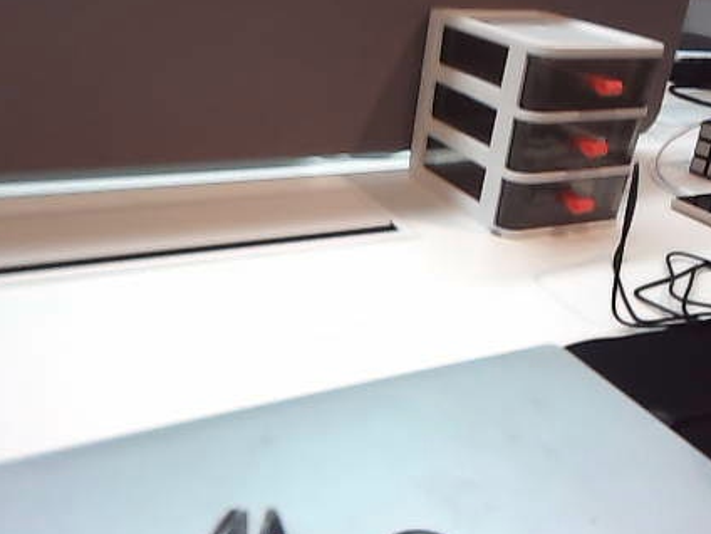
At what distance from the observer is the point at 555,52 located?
1.882 ft

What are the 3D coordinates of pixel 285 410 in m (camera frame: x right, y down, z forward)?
(-0.033, 0.068, 0.361)

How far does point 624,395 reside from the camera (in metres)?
0.405

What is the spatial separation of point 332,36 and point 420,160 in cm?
14.9

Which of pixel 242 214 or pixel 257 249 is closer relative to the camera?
pixel 257 249

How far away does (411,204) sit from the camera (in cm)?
68.3

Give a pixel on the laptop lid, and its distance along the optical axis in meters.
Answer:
(534, 469), 0.345 meters

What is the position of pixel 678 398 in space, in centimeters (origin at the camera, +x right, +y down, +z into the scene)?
(17.8, 7.2, 43.2)

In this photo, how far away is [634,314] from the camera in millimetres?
534

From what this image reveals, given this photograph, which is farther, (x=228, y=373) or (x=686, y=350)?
(x=686, y=350)

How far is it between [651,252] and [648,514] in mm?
352

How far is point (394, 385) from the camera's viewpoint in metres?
0.390

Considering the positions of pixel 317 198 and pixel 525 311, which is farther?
pixel 317 198

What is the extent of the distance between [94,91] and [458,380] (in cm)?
37.6

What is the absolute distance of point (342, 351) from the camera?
17.79 inches

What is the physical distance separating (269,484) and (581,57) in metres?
0.419

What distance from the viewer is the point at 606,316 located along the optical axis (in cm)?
52.8

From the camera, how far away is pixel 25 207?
59.1 cm
